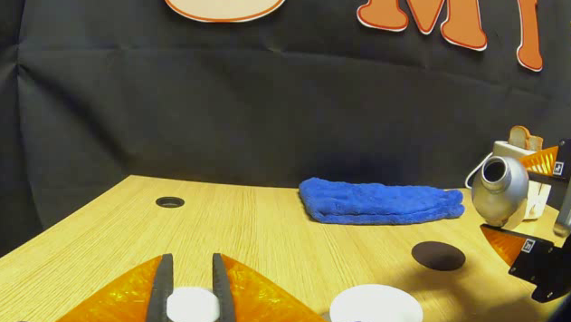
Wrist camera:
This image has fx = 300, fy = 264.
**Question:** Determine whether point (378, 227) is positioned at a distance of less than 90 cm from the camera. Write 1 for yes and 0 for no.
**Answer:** 1

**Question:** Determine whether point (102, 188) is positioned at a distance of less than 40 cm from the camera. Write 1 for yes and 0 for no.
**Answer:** 0

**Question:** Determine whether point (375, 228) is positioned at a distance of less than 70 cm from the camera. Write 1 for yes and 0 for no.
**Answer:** 1

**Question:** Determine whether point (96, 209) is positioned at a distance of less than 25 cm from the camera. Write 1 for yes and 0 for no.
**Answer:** 0

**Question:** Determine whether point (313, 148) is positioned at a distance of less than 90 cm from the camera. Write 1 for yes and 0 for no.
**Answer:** 1

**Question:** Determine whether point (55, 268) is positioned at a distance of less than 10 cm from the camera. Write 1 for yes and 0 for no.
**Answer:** 0

